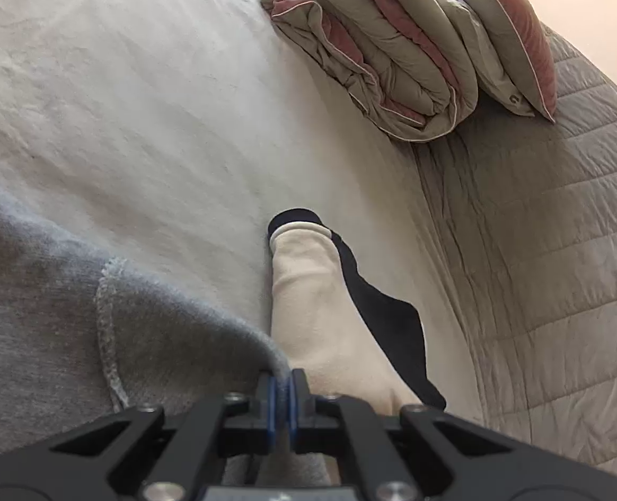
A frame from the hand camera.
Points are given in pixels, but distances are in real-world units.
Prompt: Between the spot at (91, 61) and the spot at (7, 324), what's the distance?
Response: 9.1 in

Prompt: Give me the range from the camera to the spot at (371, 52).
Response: 28.2 in

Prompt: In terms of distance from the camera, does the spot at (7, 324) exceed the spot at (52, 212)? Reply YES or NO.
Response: NO

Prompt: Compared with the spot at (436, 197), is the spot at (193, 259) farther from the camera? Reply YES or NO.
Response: NO

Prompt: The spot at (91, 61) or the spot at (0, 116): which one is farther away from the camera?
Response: The spot at (91, 61)

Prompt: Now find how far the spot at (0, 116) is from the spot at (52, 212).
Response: 3.0 in

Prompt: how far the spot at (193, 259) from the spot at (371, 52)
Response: 25.2 in

